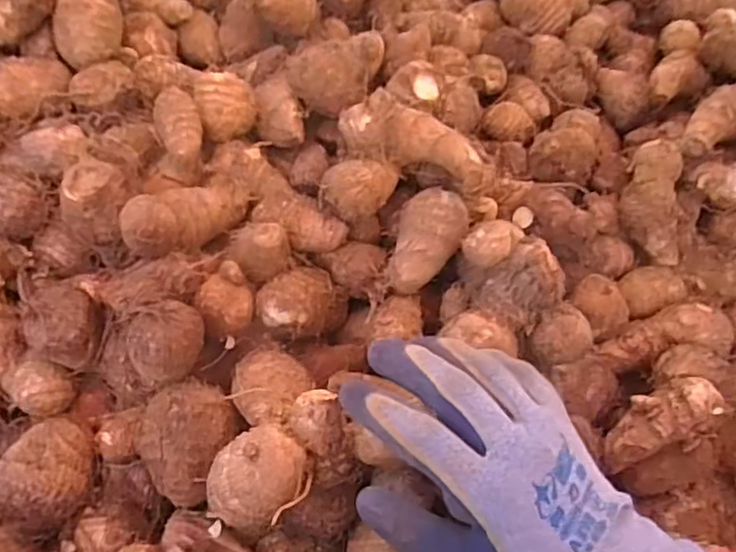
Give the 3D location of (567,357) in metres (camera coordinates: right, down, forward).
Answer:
(0.126, 0.051, 0.398)

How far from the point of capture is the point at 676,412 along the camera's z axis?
413mm

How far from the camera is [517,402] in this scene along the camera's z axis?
289mm

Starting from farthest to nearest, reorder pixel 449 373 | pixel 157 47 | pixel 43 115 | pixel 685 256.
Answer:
pixel 685 256 → pixel 157 47 → pixel 43 115 → pixel 449 373

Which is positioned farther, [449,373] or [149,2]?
[149,2]

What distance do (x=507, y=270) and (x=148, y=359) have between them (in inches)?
8.52

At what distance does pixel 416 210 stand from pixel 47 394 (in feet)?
0.839

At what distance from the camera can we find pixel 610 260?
1.756 ft

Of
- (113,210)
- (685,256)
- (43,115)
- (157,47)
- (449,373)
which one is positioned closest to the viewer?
(449,373)

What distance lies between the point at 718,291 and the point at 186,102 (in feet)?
1.565

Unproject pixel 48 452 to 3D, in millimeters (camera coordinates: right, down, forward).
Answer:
(-185, 102, 360)

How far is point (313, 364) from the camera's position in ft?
1.375

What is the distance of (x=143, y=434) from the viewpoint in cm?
36.4

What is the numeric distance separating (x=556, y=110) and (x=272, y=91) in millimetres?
258

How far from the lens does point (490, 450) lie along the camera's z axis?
27.0 centimetres

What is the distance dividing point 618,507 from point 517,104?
37.5 cm

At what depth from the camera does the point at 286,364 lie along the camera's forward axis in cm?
38.3

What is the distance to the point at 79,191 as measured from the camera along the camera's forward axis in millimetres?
380

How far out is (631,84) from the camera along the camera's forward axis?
0.578 metres

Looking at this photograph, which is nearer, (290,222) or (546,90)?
(290,222)

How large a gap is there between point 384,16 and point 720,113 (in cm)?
29.7

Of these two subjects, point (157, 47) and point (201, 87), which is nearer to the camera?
point (201, 87)

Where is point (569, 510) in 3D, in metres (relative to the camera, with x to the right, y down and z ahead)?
(0.086, 0.100, 0.269)
